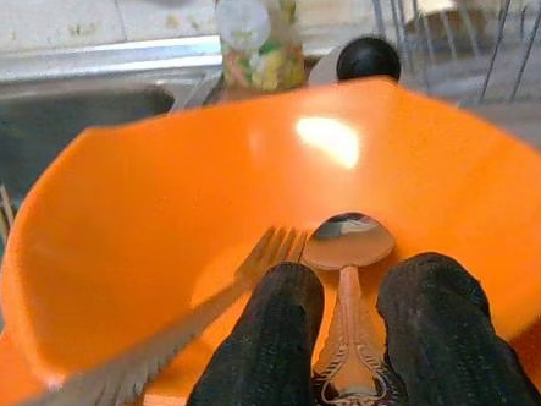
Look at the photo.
Please report the distance between the lens and the surface at (86, 40). Measure in cm.
63.6 cm
Depth of the surface at (425, 206) from the viewer in cm?
21.3 cm
Tell me the distance between the camera and the surface at (344, 143). Measure in cm.
25.0 cm
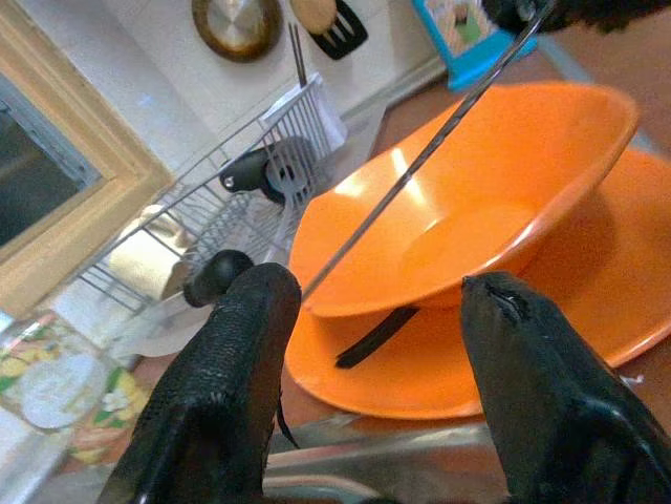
Please report the distance between the lens and the surface at (113, 252). Measure in cm.
47.6 cm
Depth of the surface at (61, 324) from the viewer in cm?
36.4 cm
Tell me the distance between the camera and the surface at (48, 314). Measure in cm.
36.5 cm
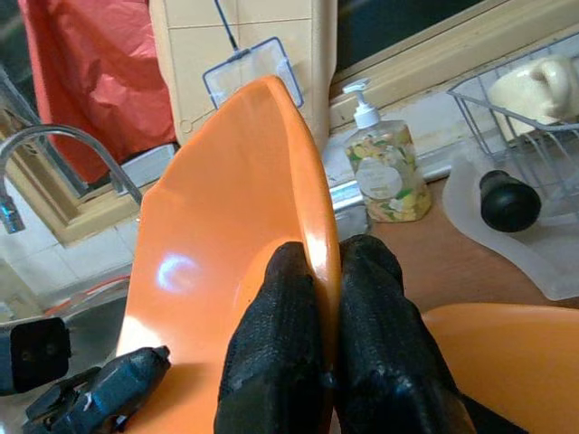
Please report the distance between the lens and the surface at (417, 342). Measure in cm.
6.1 cm
Depth of the soap bottle at (385, 172) from the viewer in cm?
44.5 cm
Tell me the distance between the camera and the surface at (380, 253). Measure in cm.
8.4 cm
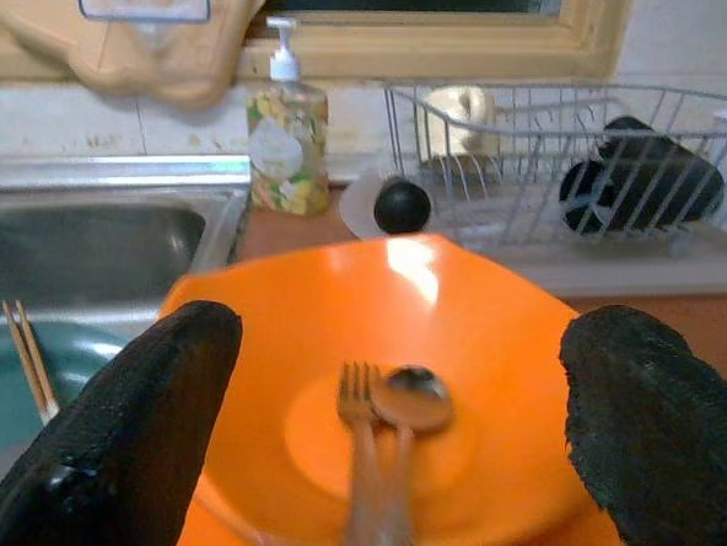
Please report the distance between the lens and the fork at (360, 440). Measure in cm.
21.9 cm
Depth of the surface at (559, 46) from the viewer in cm?
61.7 cm
Tell me the distance between the camera and the surface at (254, 209). Measure in cm.
53.2 cm
